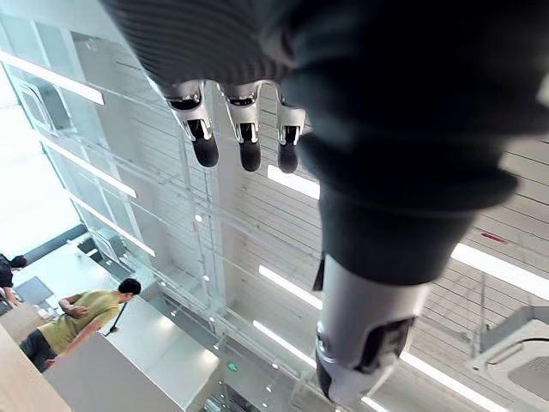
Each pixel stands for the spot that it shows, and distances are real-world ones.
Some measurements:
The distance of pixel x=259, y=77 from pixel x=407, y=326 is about 9.9 cm.
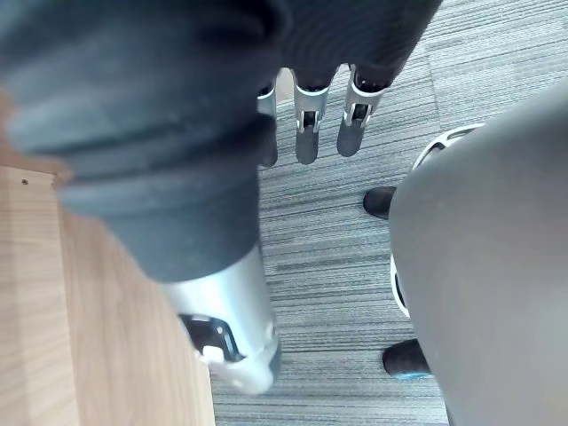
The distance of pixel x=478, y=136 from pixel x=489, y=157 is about 1.5 cm.
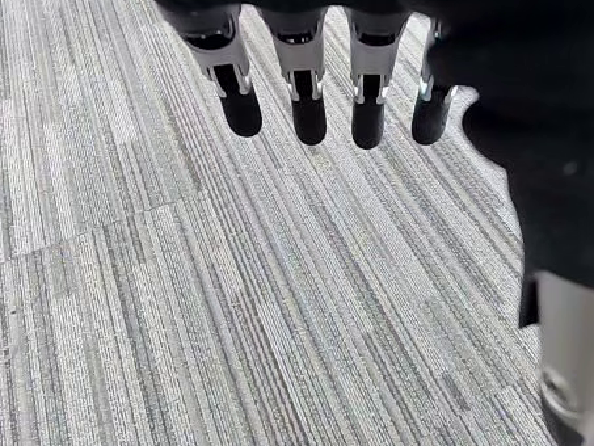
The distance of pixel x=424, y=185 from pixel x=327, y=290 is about 24.9 cm.
